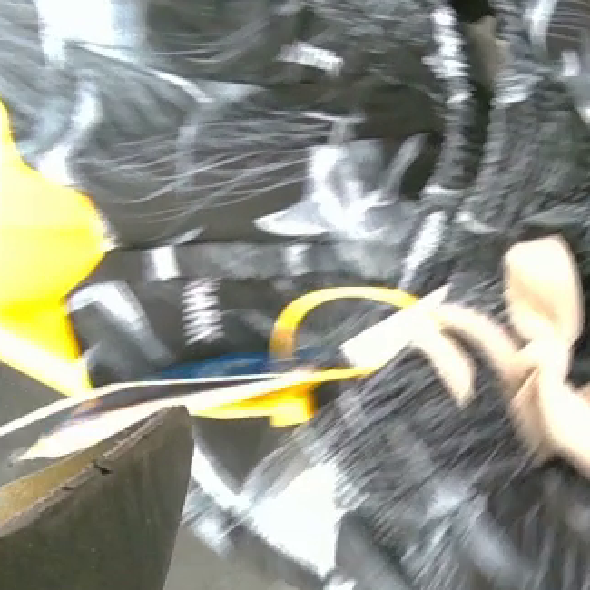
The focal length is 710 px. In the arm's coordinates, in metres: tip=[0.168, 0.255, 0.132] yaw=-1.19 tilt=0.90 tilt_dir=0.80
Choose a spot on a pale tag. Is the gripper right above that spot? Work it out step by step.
Pale tag: pixel (540, 338)
Spot straight below the gripper: (480, 389)
Offset right in the image: about 0.014 m
Offset up in the image: about 0.014 m
Image right, in the arm's axes = (cos(yaw), sin(yaw)) = (cos(-1.19), sin(-1.19)) = (0.372, -0.928)
Image up, in the arm's axes = (-sin(yaw), cos(yaw)) = (0.928, 0.372)
Move = offset right * image right + offset up * image up = 0.014 * (0.372, -0.928) + 0.014 * (0.928, 0.372) = (0.018, -0.008) m
Target = tip + move = (0.168, 0.255) + (0.018, -0.008) = (0.186, 0.247) m
Distance to move = sqrt(0.018^2 + (-0.008)^2) = 0.01970 m
Lined up (within 0.02 m)? 0.01970 < 0.02, so yes
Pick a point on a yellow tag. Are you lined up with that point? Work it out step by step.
Yellow tag: pixel (322, 329)
Spot straight below the gripper: (480, 389)
Offset right in the image: about -0.055 m
Offset up in the image: about 0.014 m
Image right, in the arm's axes = (cos(yaw), sin(yaw)) = (cos(-1.19), sin(-1.19)) = (0.372, -0.928)
Image up, in the arm's axes = (-sin(yaw), cos(yaw)) = (0.928, 0.372)
Move = offset right * image right + offset up * image up = -0.055 * (0.372, -0.928) + 0.014 * (0.928, 0.372) = (-0.007, 0.056) m
Target = tip + move = (0.168, 0.255) + (-0.007, 0.056) = (0.161, 0.311) m
Distance to move = sqrt((-0.007)^2 + 0.056^2) = 0.056 m
Lined up (within 0.02 m)? 0.056 >= 0.02, so no
